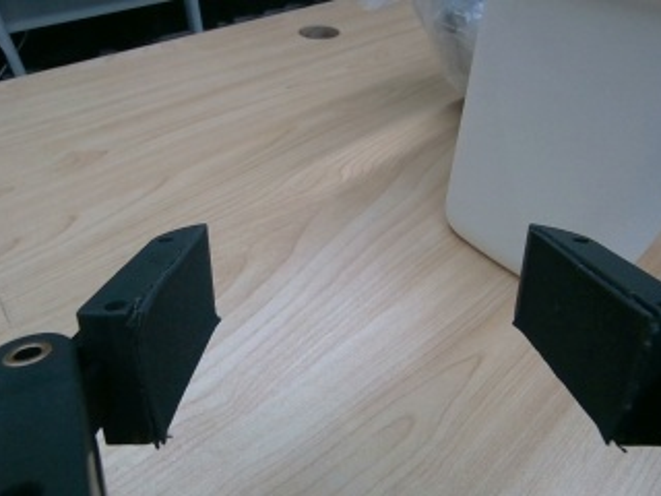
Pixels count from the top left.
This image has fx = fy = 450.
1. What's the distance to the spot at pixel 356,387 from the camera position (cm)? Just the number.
20.4
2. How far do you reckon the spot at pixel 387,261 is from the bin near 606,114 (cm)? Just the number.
12.9
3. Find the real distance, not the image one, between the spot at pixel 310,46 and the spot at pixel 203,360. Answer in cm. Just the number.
40.1
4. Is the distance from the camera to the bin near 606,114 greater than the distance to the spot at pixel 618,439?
Yes
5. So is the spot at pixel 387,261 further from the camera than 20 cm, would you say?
Yes
